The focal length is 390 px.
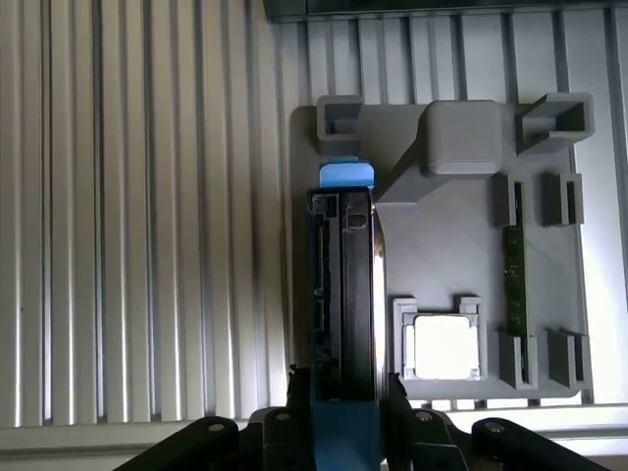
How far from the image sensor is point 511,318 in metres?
0.267

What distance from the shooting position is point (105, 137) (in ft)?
0.955

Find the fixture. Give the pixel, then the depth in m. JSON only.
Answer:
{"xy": [441, 235], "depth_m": 0.277}

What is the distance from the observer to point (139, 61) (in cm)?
29.4

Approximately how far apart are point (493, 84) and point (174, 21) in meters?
0.249

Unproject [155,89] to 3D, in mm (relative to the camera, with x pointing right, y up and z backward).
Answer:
(-121, 115, -293)

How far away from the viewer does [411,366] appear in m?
0.259

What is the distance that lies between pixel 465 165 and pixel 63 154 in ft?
0.951

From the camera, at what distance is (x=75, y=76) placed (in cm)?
29.4

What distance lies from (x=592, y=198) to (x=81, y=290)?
0.387 meters

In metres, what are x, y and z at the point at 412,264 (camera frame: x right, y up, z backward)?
(0.071, -0.017, -0.275)

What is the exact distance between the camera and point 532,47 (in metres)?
0.291

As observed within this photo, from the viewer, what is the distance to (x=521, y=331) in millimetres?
254

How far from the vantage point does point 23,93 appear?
29.3 centimetres

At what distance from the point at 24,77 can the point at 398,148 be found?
0.956 feet

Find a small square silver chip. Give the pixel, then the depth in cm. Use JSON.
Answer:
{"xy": [446, 344], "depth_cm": 25.8}

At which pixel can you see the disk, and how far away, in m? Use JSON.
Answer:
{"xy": [342, 284], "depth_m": 0.117}

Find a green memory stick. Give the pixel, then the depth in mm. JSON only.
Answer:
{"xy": [513, 284], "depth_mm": 264}

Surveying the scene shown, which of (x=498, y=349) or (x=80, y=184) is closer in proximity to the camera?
(x=498, y=349)

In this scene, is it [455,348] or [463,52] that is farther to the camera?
[463,52]

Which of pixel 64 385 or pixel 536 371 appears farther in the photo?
pixel 64 385
